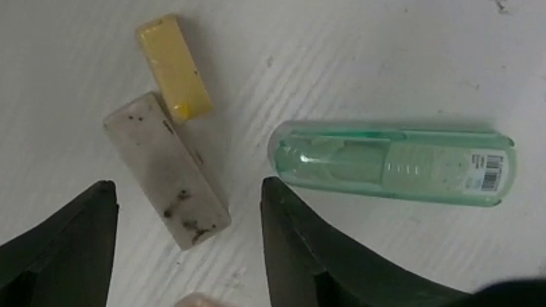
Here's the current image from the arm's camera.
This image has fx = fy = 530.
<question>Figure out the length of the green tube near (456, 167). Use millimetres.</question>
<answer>Approx. 86mm</answer>
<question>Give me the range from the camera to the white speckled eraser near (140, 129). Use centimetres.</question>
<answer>Approx. 17.7cm</answer>
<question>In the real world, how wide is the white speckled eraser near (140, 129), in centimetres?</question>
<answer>Approx. 2.1cm</answer>
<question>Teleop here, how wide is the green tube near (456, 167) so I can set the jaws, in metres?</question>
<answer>Approx. 0.024m</answer>
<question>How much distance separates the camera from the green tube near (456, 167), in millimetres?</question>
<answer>Approx. 184mm</answer>
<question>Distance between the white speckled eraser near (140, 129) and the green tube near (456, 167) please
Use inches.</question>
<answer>Approx. 4.3in</answer>
